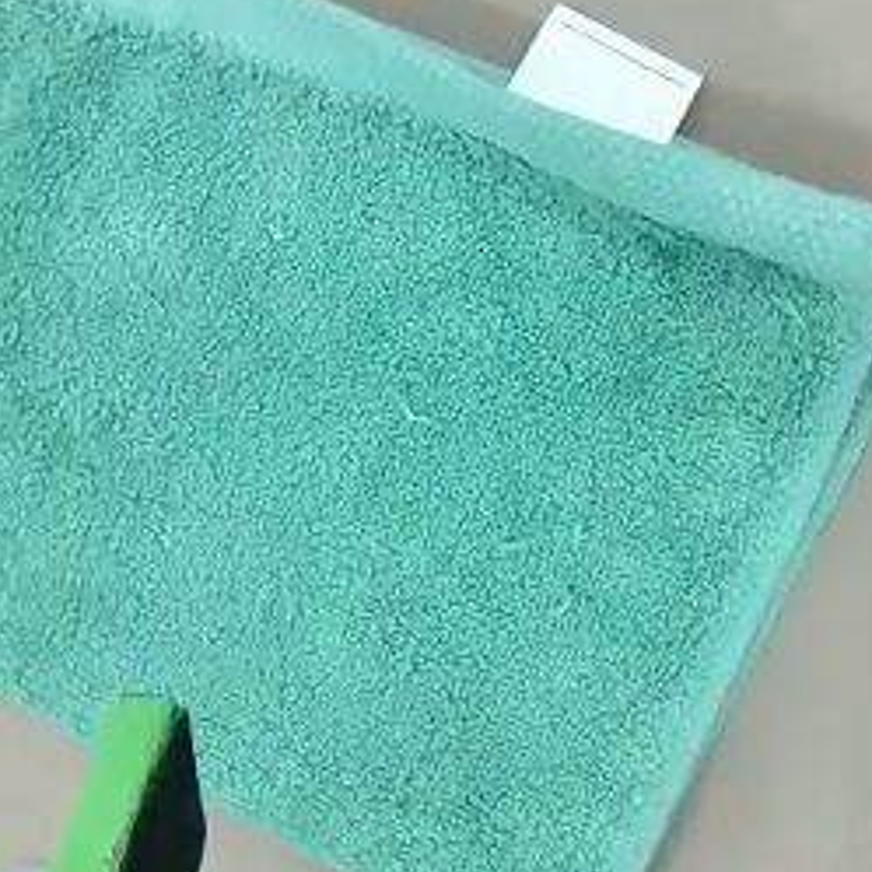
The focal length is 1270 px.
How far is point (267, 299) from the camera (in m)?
0.252
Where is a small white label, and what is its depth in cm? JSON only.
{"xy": [586, 71], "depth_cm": 23.4}
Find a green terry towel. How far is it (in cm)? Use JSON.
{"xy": [159, 323], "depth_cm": 26.0}
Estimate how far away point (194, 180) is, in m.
0.254
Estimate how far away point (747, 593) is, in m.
0.234
